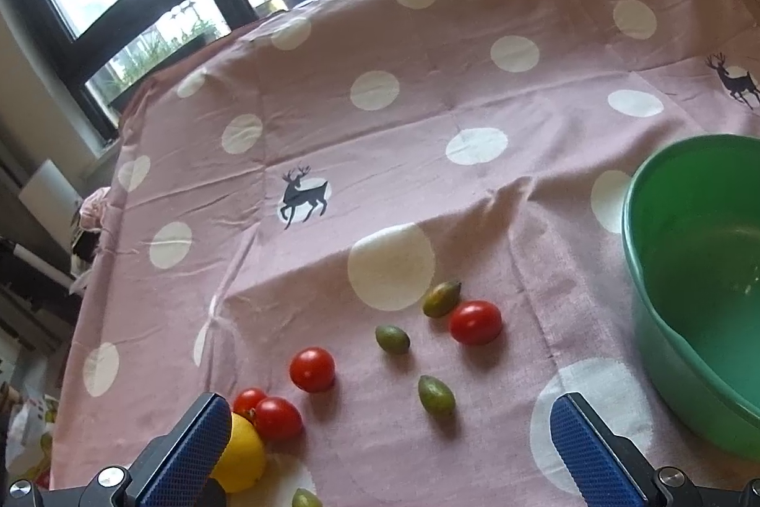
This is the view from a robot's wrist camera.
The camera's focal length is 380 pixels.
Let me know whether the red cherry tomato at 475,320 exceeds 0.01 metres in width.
Yes
